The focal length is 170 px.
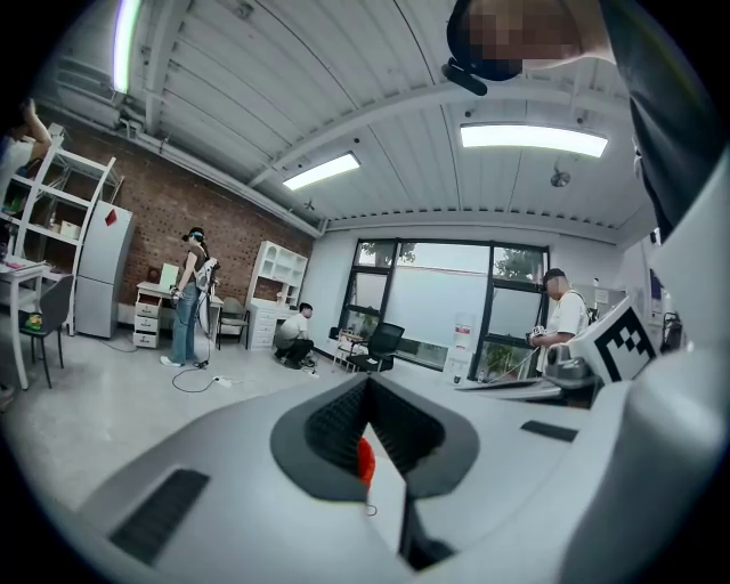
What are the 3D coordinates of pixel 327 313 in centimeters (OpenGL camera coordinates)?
(-75.6, -43.1, -327.0)

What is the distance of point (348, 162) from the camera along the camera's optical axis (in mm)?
1463

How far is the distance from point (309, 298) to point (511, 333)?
3687 mm

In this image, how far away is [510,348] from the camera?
6.601 ft

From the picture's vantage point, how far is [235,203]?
2261mm

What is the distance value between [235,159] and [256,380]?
3.058 metres

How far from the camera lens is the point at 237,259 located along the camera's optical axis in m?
2.490

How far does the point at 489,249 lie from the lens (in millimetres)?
2329

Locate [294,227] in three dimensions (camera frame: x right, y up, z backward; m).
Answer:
(-1.522, 1.344, -3.359)

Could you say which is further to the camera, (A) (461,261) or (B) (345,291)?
(B) (345,291)

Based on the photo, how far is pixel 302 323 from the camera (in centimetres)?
238.4

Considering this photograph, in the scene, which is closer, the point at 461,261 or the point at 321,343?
the point at 461,261

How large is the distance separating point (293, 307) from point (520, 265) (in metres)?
4.088

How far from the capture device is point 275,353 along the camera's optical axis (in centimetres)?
236.6

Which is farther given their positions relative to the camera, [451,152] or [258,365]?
[258,365]

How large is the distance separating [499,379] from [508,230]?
221.7 centimetres

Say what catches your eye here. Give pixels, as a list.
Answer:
- red bowl (365, 459)

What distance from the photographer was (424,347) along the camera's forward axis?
8.587 ft
